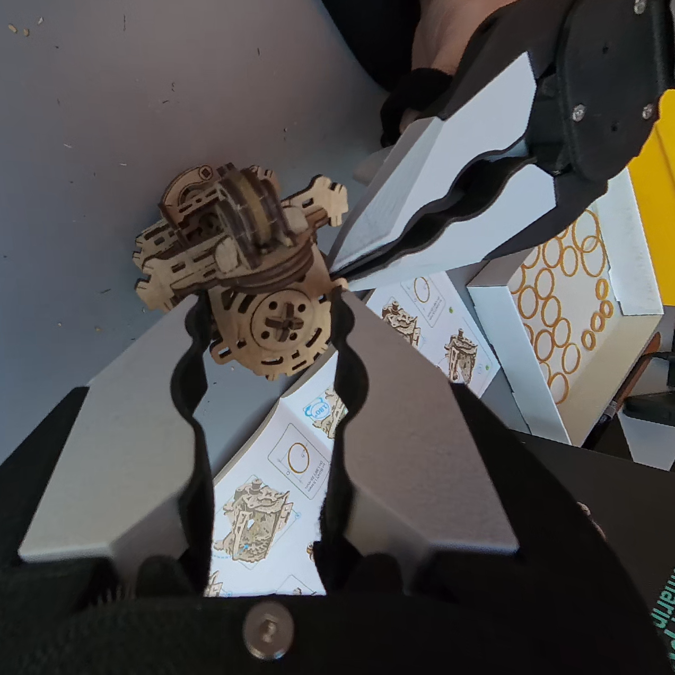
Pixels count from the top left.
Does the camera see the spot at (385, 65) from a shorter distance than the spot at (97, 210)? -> No.
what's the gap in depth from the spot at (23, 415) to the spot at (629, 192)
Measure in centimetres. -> 23.8 cm.
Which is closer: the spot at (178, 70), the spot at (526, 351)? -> The spot at (178, 70).
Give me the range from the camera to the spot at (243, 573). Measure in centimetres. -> 24.3 cm.
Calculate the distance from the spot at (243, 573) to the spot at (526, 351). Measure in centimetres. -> 25.3 cm.
